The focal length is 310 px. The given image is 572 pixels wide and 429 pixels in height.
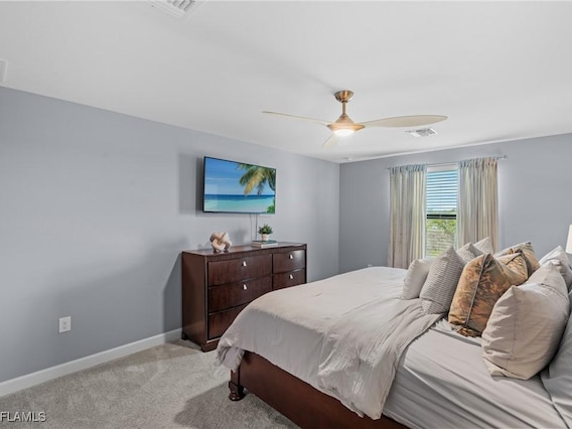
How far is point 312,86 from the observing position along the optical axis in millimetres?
2284

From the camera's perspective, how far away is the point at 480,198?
3.93 meters

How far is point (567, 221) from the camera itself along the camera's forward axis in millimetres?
3382

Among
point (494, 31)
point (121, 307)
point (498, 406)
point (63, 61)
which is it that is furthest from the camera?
point (121, 307)

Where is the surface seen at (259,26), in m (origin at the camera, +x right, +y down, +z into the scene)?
(-0.14, -0.99, 1.61)

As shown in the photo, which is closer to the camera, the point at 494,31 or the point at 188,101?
the point at 494,31

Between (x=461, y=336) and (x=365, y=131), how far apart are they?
2494 millimetres

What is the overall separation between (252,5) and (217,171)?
2.37 metres

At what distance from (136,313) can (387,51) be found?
3172 mm

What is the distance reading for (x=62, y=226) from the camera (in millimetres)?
2695

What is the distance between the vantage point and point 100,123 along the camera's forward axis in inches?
114

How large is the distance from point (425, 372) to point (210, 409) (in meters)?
1.55

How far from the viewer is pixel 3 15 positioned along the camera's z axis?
1.60 meters

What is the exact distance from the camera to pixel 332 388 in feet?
5.17

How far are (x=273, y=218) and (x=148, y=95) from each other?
2.35 meters

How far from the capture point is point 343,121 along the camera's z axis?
7.59 feet

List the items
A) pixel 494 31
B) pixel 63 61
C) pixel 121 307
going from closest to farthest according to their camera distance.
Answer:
pixel 494 31
pixel 63 61
pixel 121 307

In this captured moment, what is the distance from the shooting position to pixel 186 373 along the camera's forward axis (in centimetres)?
267

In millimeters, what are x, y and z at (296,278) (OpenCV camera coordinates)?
(145, 839, 4001)

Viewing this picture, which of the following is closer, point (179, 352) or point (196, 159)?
point (179, 352)

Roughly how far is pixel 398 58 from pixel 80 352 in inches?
136

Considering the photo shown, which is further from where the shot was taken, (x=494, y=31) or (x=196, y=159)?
(x=196, y=159)

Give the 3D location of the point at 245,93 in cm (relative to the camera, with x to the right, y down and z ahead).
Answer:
(-32, -98, 248)
